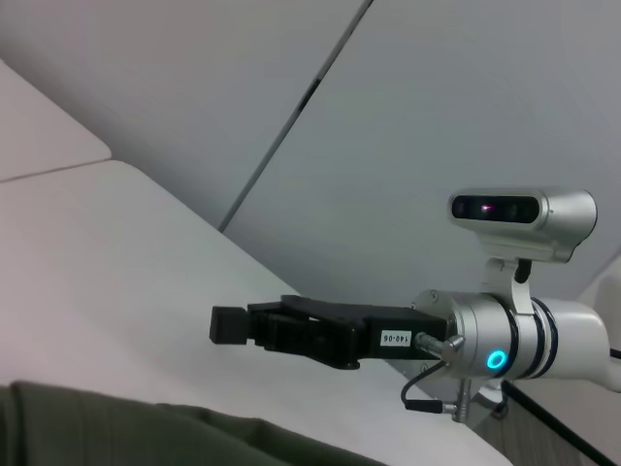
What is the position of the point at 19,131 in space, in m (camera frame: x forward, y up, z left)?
(0.618, 0.109, 0.294)

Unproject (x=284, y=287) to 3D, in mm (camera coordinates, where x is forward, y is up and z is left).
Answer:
(678, -59, 22)

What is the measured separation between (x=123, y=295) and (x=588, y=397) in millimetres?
2623

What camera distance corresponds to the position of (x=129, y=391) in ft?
1.368

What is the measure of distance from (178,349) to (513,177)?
0.400 meters

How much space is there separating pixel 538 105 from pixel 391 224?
7.83 inches

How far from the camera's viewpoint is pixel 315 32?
653mm

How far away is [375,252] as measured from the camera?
0.702m

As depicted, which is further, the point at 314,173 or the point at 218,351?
the point at 314,173

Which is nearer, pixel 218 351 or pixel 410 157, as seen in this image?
pixel 218 351

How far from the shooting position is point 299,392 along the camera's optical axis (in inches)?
20.92

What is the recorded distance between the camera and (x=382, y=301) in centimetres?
71.5

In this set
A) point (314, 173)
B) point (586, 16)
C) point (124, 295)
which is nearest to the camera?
point (124, 295)

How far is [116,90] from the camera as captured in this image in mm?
733

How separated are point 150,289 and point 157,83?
11.92 inches

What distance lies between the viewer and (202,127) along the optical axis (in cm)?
71.6

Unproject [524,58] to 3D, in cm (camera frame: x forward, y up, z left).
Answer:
(60.8, 18.2, -22.4)

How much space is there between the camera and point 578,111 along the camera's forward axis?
61.1 cm

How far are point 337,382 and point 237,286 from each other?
0.464 ft

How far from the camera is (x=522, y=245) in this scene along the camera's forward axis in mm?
401

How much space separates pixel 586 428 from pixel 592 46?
2507mm

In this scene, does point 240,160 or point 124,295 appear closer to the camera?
point 124,295

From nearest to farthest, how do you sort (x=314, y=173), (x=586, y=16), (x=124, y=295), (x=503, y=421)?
1. (x=124, y=295)
2. (x=586, y=16)
3. (x=314, y=173)
4. (x=503, y=421)
